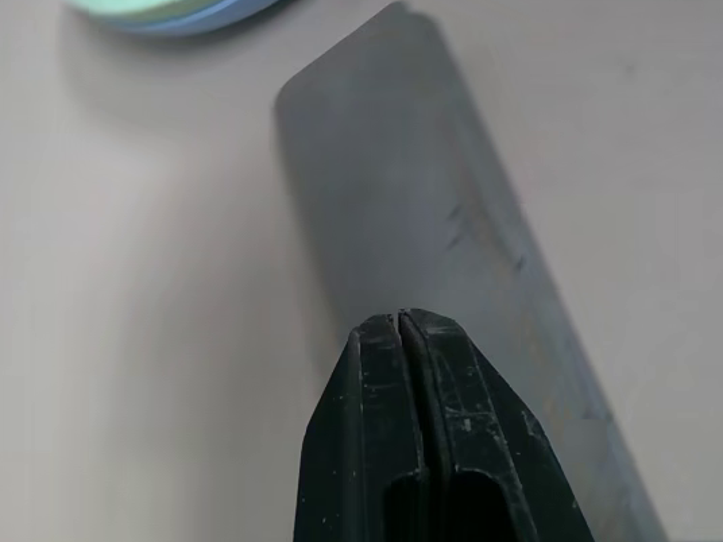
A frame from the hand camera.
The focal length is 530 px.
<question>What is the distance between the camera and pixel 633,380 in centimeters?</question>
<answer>Roughly 10.6 centimetres.</answer>
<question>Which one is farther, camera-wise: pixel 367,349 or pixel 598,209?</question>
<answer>Pixel 598,209.</answer>
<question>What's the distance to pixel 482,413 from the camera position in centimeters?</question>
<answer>Roughly 6.7 centimetres.</answer>
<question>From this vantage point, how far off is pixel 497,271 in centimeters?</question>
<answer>Roughly 11.0 centimetres.</answer>
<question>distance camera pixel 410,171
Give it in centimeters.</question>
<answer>Roughly 12.5 centimetres.</answer>
